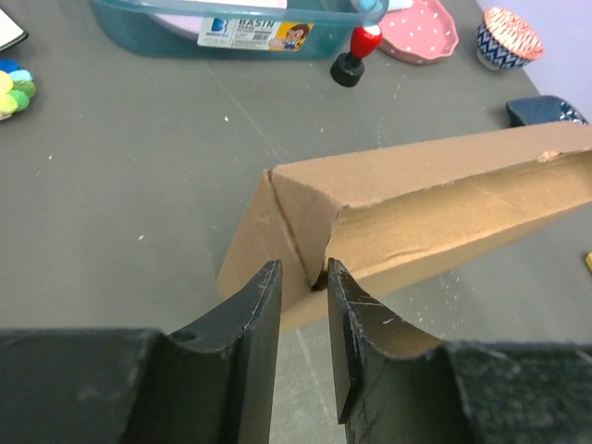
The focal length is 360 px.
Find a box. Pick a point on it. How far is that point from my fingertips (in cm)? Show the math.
Where the fingertips would meet: pixel (302, 269), depth ≈ 14.9 cm
Box: pixel (134, 23), depth ≈ 34.4 cm
Ahead = object depth - fingertip depth = 34.4 - 14.9 = 19.5 cm
Right of the fingertips ≈ -16.1 cm
Down from the fingertips ≈ -21.1 cm
Straight-line distance = sqrt(ahead^2 + right^2 + down^2) = sqrt(19.5^2 + (-16.1)^2 + (-21.1)^2) = 32.9 cm
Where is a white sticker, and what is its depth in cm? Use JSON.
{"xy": [220, 32], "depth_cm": 37.4}
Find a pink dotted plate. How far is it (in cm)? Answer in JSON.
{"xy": [420, 34], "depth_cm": 57.5}
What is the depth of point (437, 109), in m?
0.522
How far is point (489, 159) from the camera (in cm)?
20.1
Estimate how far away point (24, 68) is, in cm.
33.7
